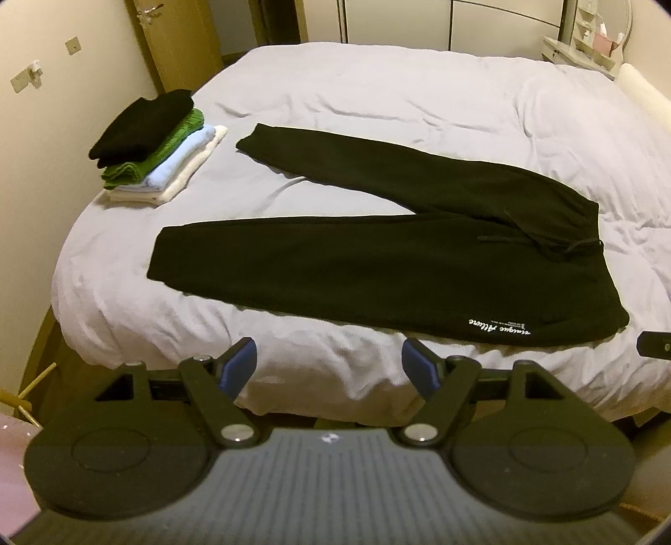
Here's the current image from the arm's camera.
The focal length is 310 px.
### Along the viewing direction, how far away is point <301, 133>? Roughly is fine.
73 centimeters

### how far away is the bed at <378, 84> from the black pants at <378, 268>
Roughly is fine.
74 centimeters

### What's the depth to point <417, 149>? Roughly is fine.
70 centimeters

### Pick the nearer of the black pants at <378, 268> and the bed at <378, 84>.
The black pants

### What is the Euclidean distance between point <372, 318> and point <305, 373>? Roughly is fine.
13 centimeters

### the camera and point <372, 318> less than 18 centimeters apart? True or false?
False

